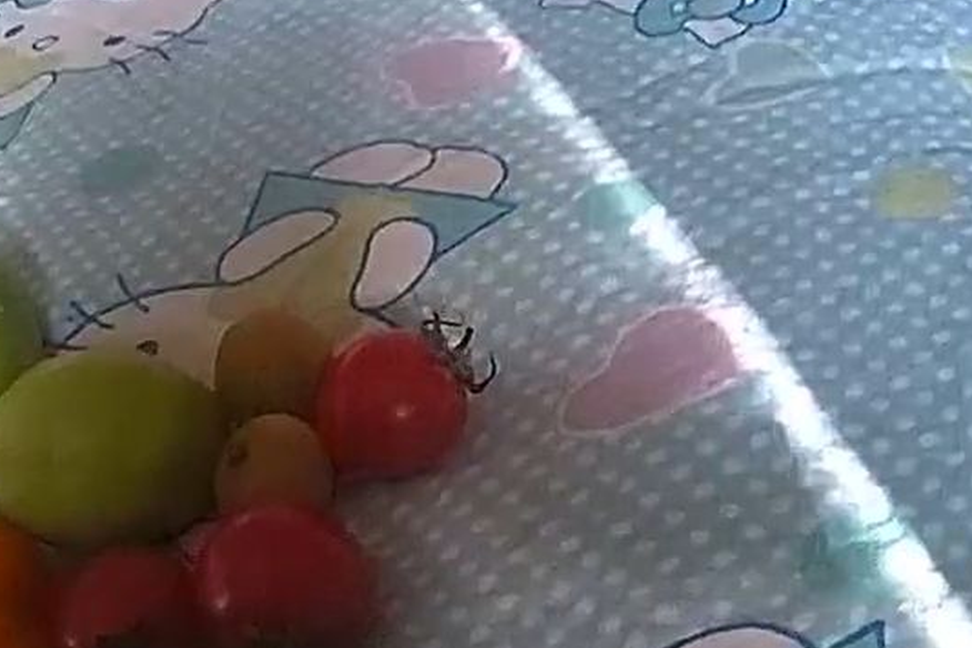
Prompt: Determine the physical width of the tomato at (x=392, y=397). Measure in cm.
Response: 2.9

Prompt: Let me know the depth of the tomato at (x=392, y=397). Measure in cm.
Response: 20.4

